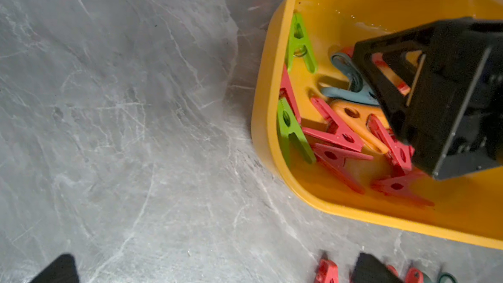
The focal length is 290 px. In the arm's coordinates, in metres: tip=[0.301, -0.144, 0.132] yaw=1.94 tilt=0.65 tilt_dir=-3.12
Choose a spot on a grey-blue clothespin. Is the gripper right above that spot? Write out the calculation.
Grey-blue clothespin: at (360, 93)
Spot straight below the gripper: (180, 201)
Error right in the picture ≈ 0.146 m
Error up in the picture ≈ 0.079 m
Picture right, in the arm's axes = (cos(yaw), sin(yaw)) = (cos(1.94), sin(1.94)) = (-0.361, 0.933)
Picture up, in the arm's axes = (-sin(yaw), cos(yaw)) = (-0.933, -0.361)
Move = error right * picture right + error up * picture up = 0.146 * (-0.361, 0.933) + 0.079 * (-0.933, -0.361) = (-0.126, 0.108) m
Goal = tip + move = (0.301, -0.144) + (-0.126, 0.108) = (0.175, -0.036) m
Length of the move = sqrt((-0.126)^2 + 0.108^2) = 0.166 m
Lined up (within 0.02 m)? 0.166 >= 0.02, so no
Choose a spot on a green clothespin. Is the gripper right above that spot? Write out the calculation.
Green clothespin: at (300, 49)
Spot straight below the gripper: (180, 201)
Error right in the picture ≈ 0.096 m
Error up in the picture ≈ 0.113 m
Picture right, in the arm's axes = (cos(yaw), sin(yaw)) = (cos(1.94), sin(1.94)) = (-0.361, 0.933)
Picture up, in the arm's axes = (-sin(yaw), cos(yaw)) = (-0.933, -0.361)
Move = error right * picture right + error up * picture up = 0.096 * (-0.361, 0.933) + 0.113 * (-0.933, -0.361) = (-0.140, 0.049) m
Goal = tip + move = (0.301, -0.144) + (-0.140, 0.049) = (0.161, -0.095) m
Length of the move = sqrt((-0.140)^2 + 0.049^2) = 0.148 m
Lined up (within 0.02 m)? 0.148 >= 0.02, so no
